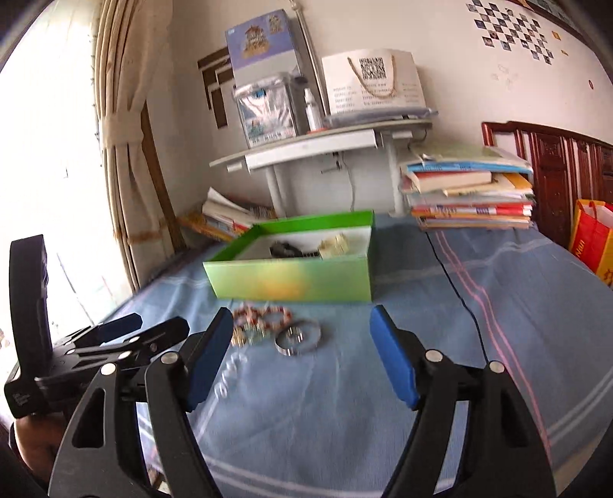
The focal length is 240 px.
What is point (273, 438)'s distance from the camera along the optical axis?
16.0 centimetres

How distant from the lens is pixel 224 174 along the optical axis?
747 mm

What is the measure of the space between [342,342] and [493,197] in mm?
417

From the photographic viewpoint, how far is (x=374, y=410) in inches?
6.61

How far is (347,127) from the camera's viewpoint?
1.235 ft

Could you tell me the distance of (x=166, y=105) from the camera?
0.59 metres

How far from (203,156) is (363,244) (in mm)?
631

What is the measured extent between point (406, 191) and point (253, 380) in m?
0.45

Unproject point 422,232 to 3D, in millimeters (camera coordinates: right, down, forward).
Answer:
(255, -35, 458)

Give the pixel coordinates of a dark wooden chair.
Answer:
(555, 161)

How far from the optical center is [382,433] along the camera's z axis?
0.471ft

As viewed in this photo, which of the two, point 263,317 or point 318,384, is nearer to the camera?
point 318,384

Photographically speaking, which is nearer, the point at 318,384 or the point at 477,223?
the point at 318,384

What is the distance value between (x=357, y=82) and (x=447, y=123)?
0.31m

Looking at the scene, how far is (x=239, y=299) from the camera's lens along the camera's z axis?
394 mm

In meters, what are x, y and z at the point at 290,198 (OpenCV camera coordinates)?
(-0.040, -0.162, 0.740)

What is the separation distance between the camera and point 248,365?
0.827ft

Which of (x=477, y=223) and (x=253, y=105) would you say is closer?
(x=477, y=223)
